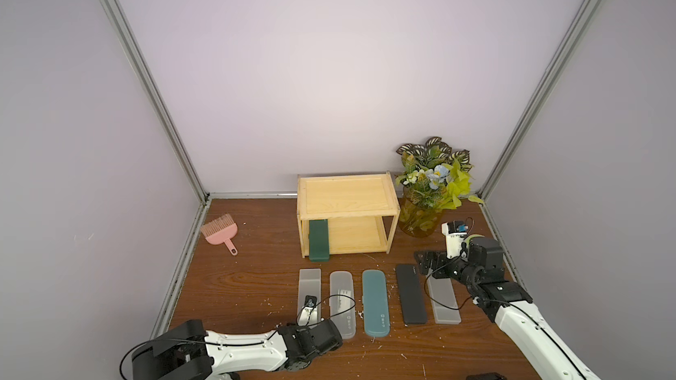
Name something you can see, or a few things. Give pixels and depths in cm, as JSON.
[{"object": "teal pencil case", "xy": [377, 320], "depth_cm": 88.0}, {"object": "tall translucent white pencil case", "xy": [446, 305], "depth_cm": 70.2}, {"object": "black pencil case", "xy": [414, 302], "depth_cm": 92.5}]
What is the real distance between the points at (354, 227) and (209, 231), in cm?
54.4
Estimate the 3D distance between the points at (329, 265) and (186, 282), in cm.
48.3
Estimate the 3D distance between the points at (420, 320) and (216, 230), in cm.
77.9
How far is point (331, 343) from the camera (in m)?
0.668
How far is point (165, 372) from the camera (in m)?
0.433
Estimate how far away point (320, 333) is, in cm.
66.7
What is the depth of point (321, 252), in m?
1.005
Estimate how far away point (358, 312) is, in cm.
91.3
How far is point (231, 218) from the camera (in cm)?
115.8
